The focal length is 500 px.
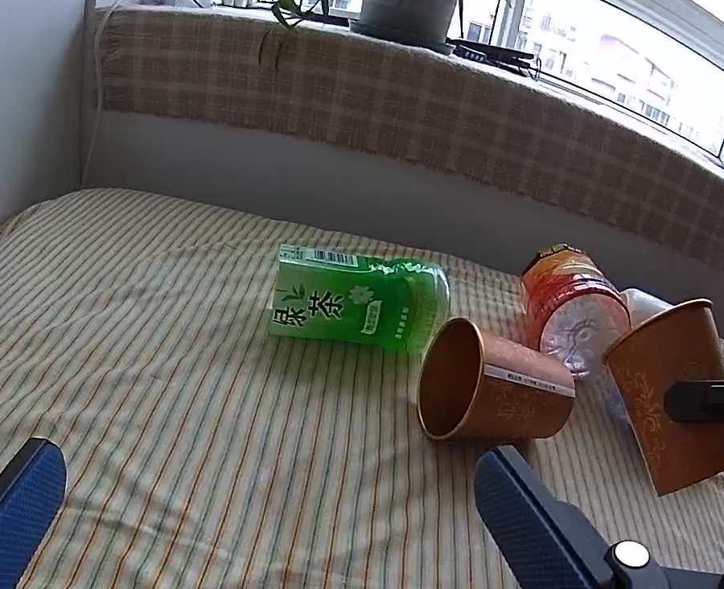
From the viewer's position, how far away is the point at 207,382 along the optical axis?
27.9 centimetres

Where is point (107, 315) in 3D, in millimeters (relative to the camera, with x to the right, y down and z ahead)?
(-170, 14, 301)

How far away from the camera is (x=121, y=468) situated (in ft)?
0.693

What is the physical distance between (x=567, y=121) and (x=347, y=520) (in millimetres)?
513

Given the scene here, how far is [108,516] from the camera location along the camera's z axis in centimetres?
18.6

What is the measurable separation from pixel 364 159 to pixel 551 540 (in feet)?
1.729

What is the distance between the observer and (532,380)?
272 millimetres

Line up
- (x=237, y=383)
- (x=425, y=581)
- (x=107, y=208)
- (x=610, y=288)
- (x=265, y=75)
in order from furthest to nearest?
1. (x=265, y=75)
2. (x=107, y=208)
3. (x=610, y=288)
4. (x=237, y=383)
5. (x=425, y=581)

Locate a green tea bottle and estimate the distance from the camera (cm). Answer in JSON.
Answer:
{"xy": [356, 305], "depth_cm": 31.7}

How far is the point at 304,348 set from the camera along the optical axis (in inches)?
13.08

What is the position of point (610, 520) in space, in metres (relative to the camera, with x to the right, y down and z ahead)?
(0.165, 0.138, 0.265)

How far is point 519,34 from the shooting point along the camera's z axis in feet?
3.840

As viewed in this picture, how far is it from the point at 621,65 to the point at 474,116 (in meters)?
1.036

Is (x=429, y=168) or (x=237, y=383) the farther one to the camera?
(x=429, y=168)

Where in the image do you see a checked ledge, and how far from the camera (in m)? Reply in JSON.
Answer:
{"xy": [425, 104], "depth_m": 0.533}

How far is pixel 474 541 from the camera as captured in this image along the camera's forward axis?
234 mm

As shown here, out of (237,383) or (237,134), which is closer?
(237,383)

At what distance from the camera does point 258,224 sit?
470 millimetres

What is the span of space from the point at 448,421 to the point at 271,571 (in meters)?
0.148
